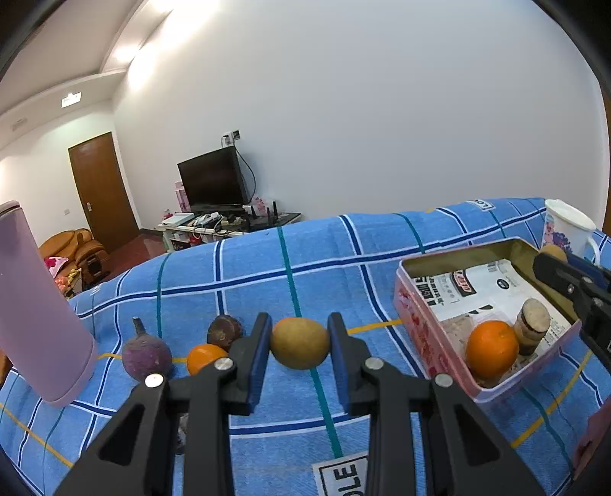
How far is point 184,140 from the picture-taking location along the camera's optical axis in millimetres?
1820

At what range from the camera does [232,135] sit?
4.905 ft

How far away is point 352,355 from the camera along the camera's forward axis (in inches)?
3.28

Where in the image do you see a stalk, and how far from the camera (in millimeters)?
(139, 327), 179 millimeters

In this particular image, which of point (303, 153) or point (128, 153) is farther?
point (128, 153)

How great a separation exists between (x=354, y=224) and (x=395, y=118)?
1.05 meters

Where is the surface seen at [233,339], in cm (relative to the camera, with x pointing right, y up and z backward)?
(-5.8, -6.9, -19.2)

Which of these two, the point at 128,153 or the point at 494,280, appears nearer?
the point at 494,280

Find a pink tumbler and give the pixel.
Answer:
(38, 324)

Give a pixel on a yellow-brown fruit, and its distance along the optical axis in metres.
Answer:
(300,343), 0.102 metres

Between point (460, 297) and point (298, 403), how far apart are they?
195mm

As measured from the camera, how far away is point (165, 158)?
2.12 m

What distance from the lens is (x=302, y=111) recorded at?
1179 mm

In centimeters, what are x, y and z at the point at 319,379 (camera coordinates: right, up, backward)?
(1.6, -9.3, -16.8)

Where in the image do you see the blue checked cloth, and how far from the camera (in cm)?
(306, 267), 24.8 cm

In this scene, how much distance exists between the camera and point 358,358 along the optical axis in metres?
0.08

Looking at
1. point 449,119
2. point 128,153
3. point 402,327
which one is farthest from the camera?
point 128,153

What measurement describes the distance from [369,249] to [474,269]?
0.454ft

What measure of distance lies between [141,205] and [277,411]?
4015mm

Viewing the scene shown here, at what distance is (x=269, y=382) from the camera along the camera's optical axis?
6.79 inches

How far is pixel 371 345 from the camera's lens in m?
0.19
